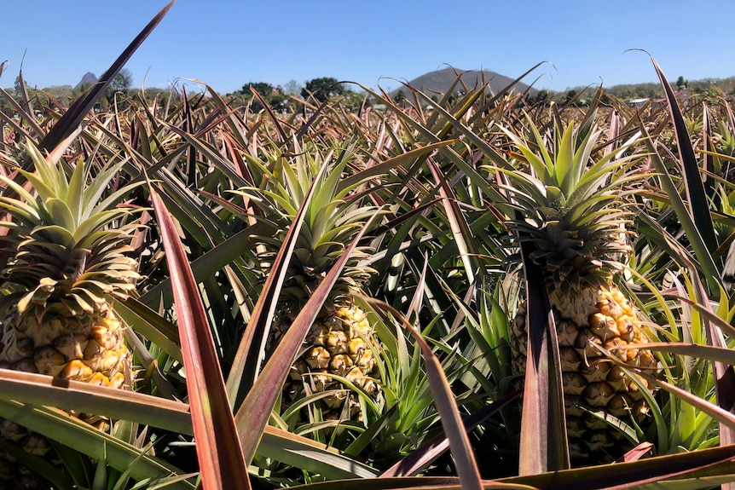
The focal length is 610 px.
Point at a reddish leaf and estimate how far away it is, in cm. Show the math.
Position in the image: (283, 358)
Edge pixels: (245, 455), (367, 222)
Size in pixels = √((367 - 245)² + (455 - 222)²) = 263 px
Real size ≈ 28.0 cm
Distance from the camera = focal length · real size / size in pixels = 610 · 28.0 / 263 = 64.9 cm
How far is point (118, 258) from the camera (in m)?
0.815
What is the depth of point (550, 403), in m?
0.742
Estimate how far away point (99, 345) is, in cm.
81.0
